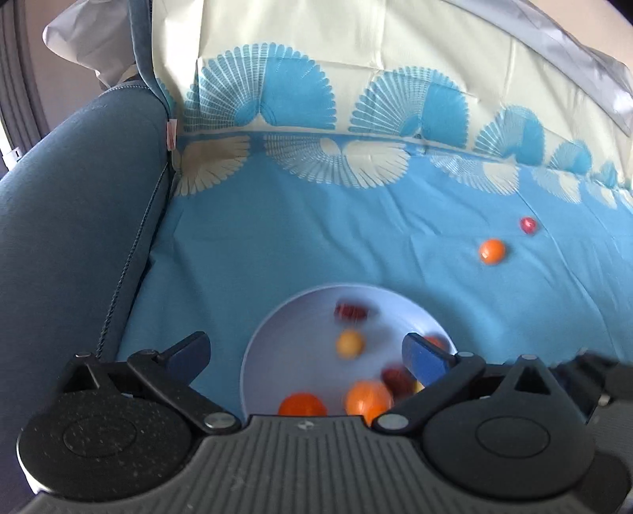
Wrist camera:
Which has the larger depth value, the spot at pixel (x=431, y=291) or the spot at pixel (x=345, y=212)?
The spot at pixel (x=345, y=212)
Which has the larger depth value, the spot at pixel (x=530, y=329) or the spot at pixel (x=315, y=108)?
The spot at pixel (x=315, y=108)
Which has the larger depth value, the spot at pixel (x=150, y=274) or the spot at pixel (x=424, y=114)?
The spot at pixel (x=424, y=114)
what is distance of the spot at pixel (x=430, y=304) to the camera
Report lengths in inches.
12.3 in
Taking depth into account, what's the distance between the spot at pixel (x=315, y=108) and the spot at pixel (x=430, y=304)? Report lengths in inches.
14.6 in
